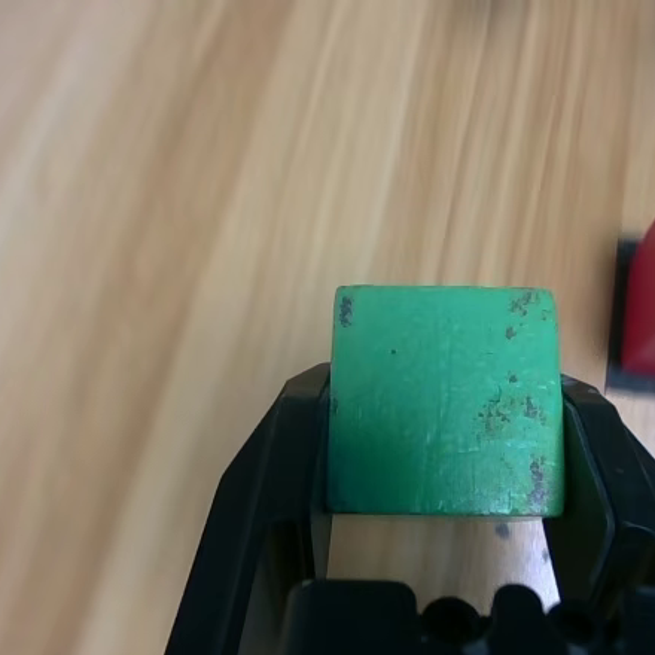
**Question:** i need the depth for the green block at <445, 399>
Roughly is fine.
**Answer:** 10 centimetres

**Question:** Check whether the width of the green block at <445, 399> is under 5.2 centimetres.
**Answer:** Yes

